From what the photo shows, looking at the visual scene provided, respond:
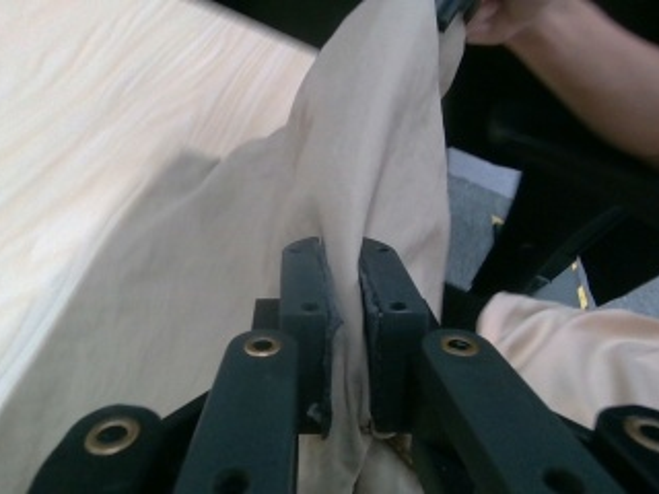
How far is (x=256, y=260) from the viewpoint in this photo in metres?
0.312

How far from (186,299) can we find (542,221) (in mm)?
431

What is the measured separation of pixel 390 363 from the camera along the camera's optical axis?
0.080 meters

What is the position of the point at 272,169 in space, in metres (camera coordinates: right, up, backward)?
(-0.049, 0.065, -0.377)

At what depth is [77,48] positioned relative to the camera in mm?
390

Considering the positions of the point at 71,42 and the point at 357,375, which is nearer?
the point at 357,375

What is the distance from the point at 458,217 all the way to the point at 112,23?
1.545 metres

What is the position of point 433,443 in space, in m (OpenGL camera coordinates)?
(0.017, -0.032, -0.073)

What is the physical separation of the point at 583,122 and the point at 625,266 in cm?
107.6

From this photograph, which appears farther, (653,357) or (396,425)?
(653,357)

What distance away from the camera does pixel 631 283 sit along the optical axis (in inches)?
52.30

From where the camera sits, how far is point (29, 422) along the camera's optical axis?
0.199 m

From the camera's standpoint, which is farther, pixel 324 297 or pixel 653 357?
pixel 653 357

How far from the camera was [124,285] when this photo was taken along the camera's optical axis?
0.262 m

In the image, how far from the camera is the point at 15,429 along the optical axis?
195mm

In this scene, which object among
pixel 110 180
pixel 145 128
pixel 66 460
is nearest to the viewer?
pixel 66 460

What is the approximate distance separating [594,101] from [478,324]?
0.240 metres

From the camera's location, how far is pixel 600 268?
144.2 cm

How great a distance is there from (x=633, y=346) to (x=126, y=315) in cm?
39.7

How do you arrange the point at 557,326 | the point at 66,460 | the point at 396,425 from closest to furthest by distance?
the point at 66,460
the point at 396,425
the point at 557,326

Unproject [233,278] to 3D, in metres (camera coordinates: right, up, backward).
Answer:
(-0.065, -0.021, -0.295)

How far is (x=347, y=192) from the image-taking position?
12.0 cm

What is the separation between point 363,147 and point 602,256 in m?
1.538
